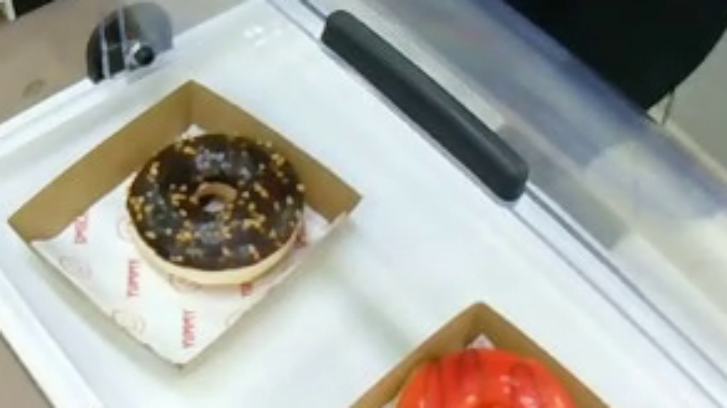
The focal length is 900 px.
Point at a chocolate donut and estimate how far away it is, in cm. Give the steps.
Location: (220, 200)
Endpoints: (128, 210), (302, 210)
Apparent span = 302 - 128 = 174 px
True span ~ 9.2 cm
Distance from the camera = focal length * true span / apparent span = 900 * 9.2 / 174 = 47.6 cm
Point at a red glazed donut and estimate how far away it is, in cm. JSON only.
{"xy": [491, 391], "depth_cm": 40.8}
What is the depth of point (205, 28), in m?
0.552
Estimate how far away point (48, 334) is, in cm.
43.1
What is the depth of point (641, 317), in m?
0.269
